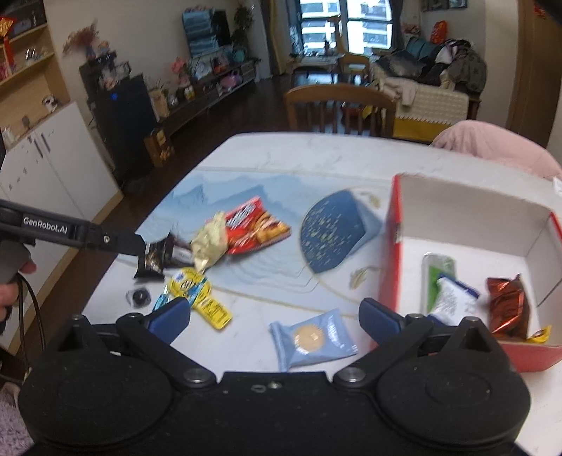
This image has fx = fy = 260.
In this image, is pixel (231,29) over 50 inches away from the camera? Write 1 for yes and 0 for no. 1
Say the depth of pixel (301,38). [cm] ~369.1 centimeters.
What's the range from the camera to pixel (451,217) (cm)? ~30.8 centimeters.
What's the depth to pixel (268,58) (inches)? ~150.9 inches.
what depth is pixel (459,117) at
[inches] ~55.3 inches.
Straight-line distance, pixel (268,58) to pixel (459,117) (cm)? ~366.1 centimeters.
